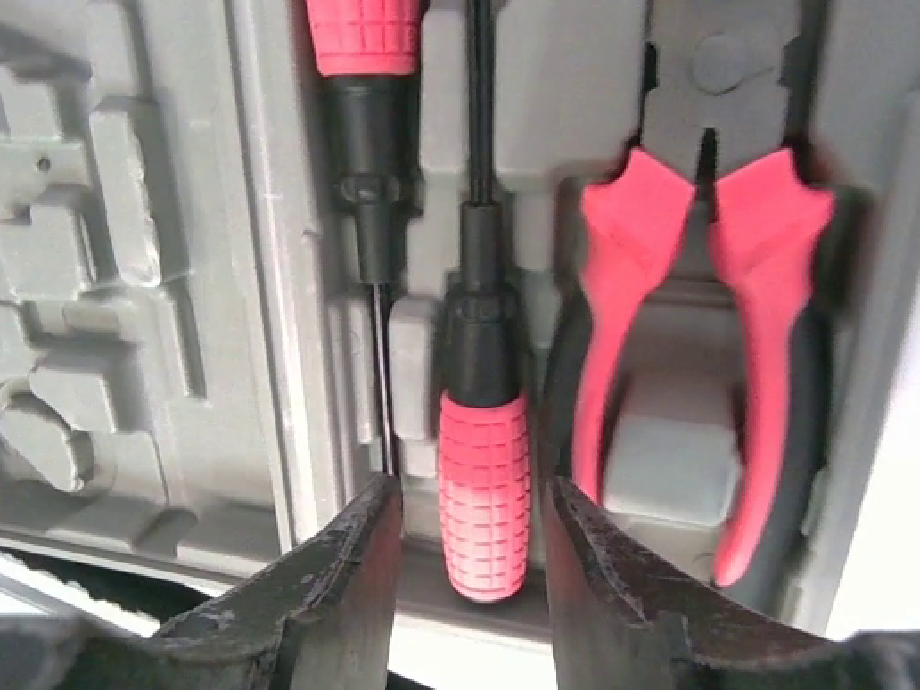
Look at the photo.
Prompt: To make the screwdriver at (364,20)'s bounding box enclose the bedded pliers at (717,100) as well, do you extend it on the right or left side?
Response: Right.

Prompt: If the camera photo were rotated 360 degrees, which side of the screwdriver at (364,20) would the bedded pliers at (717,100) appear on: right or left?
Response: Right.

